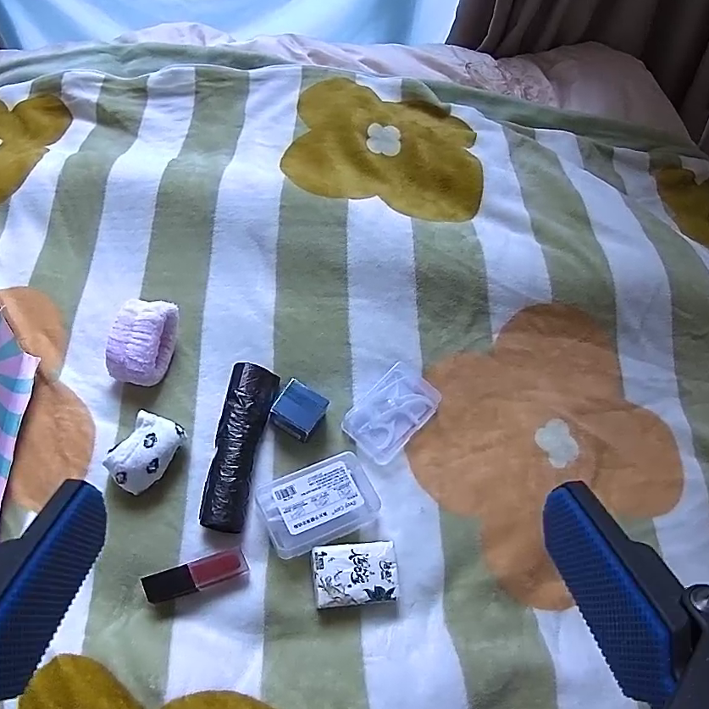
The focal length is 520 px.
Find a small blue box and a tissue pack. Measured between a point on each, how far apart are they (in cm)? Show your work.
Small blue box: pixel (297, 407), depth ≈ 42.9 cm
Tissue pack: pixel (356, 574), depth ≈ 35.5 cm
Gap across the image ≈ 12.6 cm
Depth gap = 42.9 - 35.5 = 7.4 cm
Total distance = sqrt(gap across the image^2 + depth gap^2) = sqrt(12.6^2 + 7.4^2) = 14.6 cm
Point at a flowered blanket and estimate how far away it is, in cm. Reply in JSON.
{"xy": [407, 285], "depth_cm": 50.5}
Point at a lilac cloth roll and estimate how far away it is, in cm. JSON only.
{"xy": [143, 345], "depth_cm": 44.1}
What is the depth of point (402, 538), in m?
0.392
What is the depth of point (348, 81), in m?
0.673
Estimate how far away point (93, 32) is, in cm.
94.8
